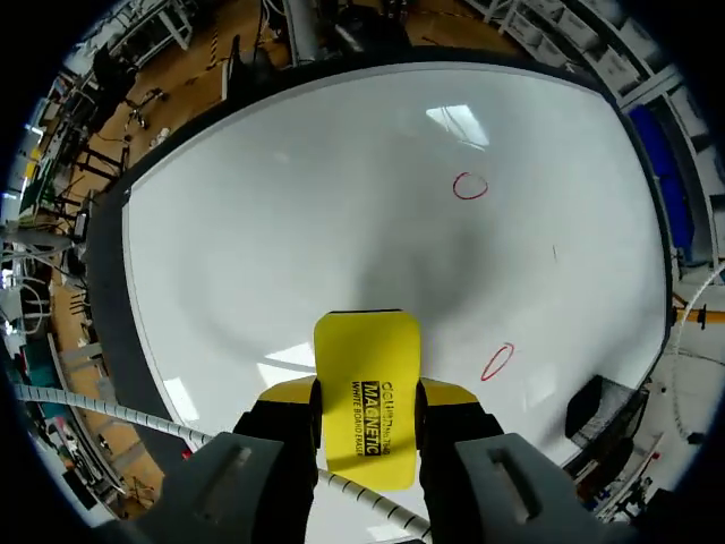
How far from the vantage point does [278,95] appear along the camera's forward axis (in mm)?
179

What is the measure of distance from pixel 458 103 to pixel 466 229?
137 millimetres

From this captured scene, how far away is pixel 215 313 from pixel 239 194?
0.347ft

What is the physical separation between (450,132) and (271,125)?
16.8 centimetres

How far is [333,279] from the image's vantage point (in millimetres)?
179

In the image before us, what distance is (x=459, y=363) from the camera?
0.593 feet

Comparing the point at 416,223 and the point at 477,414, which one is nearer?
the point at 477,414

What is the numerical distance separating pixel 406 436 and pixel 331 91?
10.83 inches

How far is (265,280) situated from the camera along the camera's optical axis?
0.583 ft

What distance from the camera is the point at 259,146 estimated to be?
179 millimetres

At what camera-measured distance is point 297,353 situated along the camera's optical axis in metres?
0.18

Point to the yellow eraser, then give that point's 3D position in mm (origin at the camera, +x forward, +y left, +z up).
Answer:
(365, 353), at (97, 1, -32)

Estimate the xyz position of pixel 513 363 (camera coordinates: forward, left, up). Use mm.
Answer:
(182, -135, -79)

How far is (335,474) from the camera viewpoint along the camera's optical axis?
0.09 metres

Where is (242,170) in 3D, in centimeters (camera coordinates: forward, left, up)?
(17.8, 11.3, 9.6)

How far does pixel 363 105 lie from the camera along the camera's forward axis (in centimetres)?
18.1

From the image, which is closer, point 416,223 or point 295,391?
point 295,391
